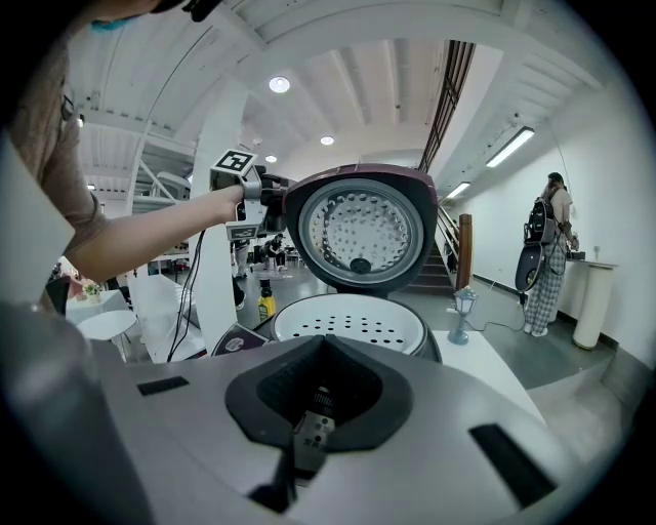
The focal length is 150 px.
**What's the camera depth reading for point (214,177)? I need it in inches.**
8.5

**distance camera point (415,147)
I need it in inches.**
199.4

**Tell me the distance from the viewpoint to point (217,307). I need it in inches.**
41.1

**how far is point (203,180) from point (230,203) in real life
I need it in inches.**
43.5

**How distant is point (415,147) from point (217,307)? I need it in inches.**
310.5

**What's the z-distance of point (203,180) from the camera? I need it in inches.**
34.6

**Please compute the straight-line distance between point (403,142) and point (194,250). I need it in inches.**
305.5

